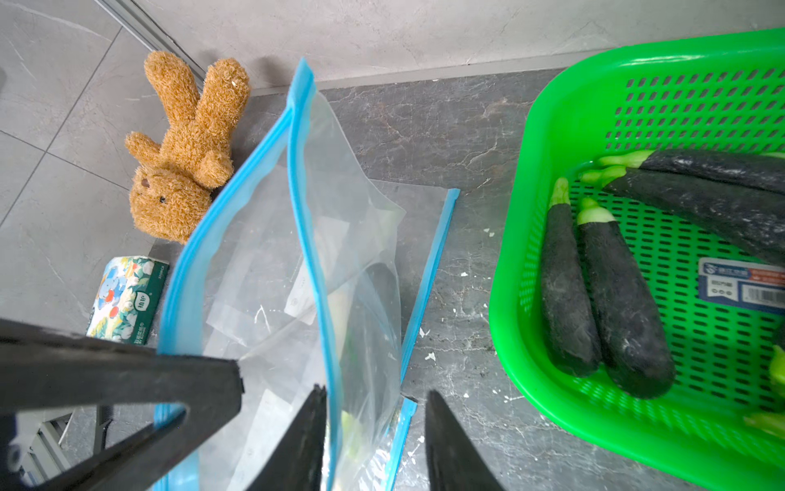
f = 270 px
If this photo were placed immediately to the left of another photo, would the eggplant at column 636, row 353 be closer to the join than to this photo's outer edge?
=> yes
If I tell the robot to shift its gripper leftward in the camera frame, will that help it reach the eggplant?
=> no
